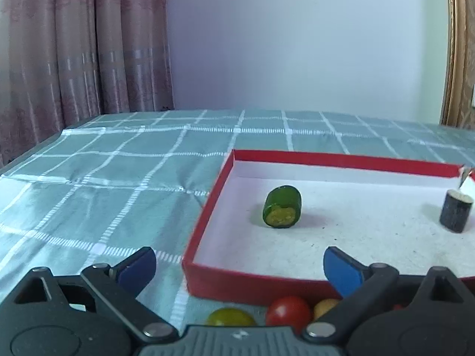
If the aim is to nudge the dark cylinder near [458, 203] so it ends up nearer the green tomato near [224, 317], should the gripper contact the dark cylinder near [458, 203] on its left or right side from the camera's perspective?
Right.
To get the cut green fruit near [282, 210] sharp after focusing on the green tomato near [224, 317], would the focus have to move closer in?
No.
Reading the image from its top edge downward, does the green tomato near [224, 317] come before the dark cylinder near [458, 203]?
No.
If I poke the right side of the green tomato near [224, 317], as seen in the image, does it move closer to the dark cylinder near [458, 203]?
No.
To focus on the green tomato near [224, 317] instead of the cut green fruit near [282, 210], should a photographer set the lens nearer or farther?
Nearer.
